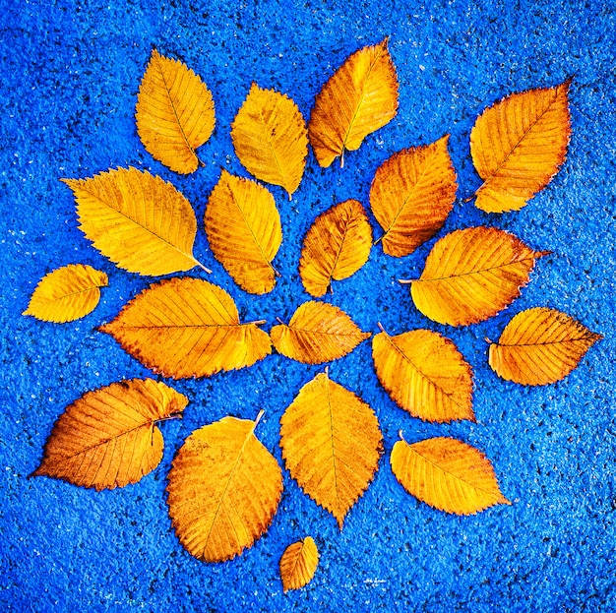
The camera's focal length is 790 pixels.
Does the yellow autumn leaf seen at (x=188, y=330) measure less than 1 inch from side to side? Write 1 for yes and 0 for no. 0
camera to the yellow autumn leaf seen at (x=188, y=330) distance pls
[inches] 13.8
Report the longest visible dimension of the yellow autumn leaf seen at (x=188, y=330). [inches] 3.0
